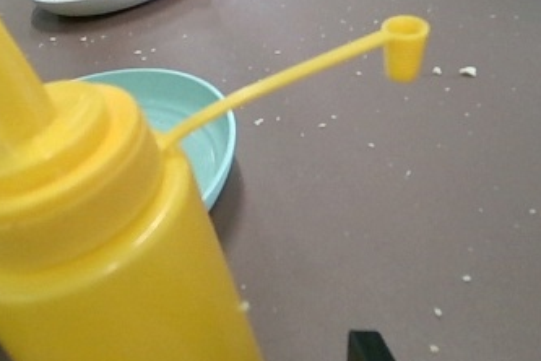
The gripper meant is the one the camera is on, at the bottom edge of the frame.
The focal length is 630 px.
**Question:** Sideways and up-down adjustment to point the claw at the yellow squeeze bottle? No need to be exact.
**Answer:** Left: 9 mm, up: 44 mm.

